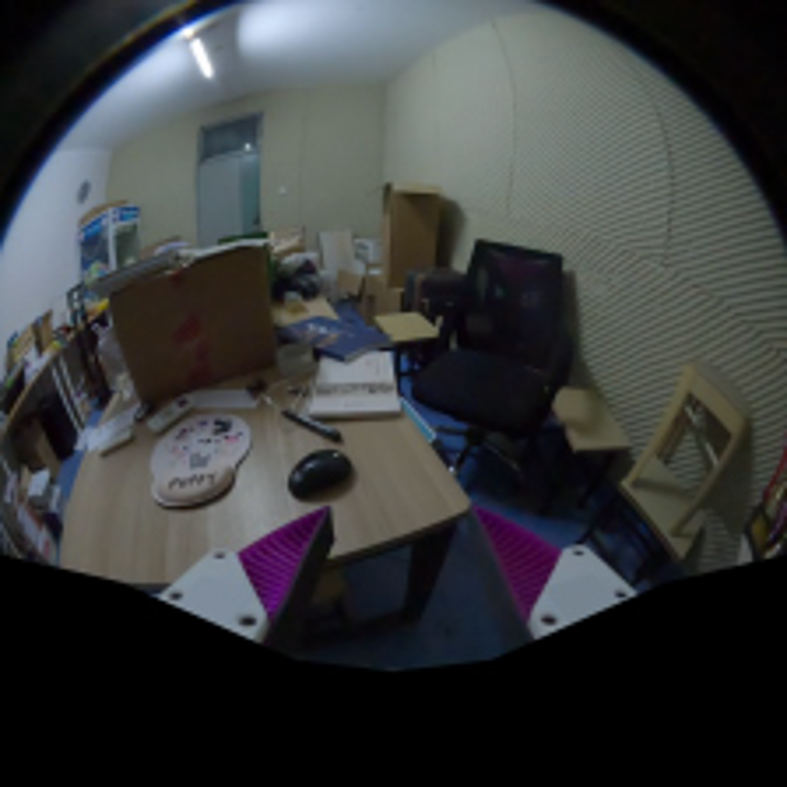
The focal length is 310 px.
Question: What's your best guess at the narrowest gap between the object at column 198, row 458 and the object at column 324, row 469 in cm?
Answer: 10.2

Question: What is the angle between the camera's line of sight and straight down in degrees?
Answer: 56

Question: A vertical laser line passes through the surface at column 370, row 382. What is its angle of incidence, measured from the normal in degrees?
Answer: 1

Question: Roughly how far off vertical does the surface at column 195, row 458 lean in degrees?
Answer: 88

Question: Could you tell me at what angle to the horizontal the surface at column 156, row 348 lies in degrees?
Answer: 88

